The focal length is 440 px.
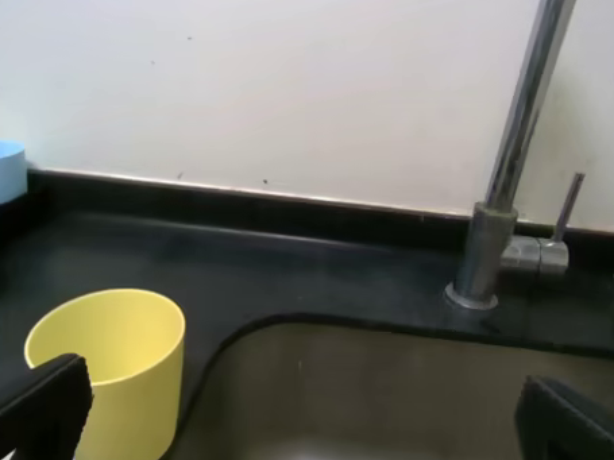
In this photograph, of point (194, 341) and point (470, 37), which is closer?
point (194, 341)

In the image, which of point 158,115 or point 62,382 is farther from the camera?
point 158,115

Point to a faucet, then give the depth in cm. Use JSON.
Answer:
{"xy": [521, 162], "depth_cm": 37.9}

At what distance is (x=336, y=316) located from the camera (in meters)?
0.388

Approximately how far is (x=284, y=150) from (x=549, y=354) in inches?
12.74

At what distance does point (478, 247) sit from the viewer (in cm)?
40.0

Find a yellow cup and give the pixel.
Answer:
(109,371)

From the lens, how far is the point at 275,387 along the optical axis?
36.4 centimetres

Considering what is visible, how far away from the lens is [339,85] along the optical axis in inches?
18.03

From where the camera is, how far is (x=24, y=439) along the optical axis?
7.4 centimetres

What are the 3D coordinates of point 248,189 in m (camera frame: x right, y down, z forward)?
(-0.067, -0.047, 0.512)

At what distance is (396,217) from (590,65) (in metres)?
0.243

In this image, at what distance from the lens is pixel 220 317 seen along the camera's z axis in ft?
1.220

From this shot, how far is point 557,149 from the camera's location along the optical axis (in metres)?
0.477

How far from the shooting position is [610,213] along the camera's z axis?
19.71 inches

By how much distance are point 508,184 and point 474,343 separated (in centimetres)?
14.1

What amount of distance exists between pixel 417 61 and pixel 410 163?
106mm

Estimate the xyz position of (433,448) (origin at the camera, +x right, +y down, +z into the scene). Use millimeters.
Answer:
(108, 186, 372)
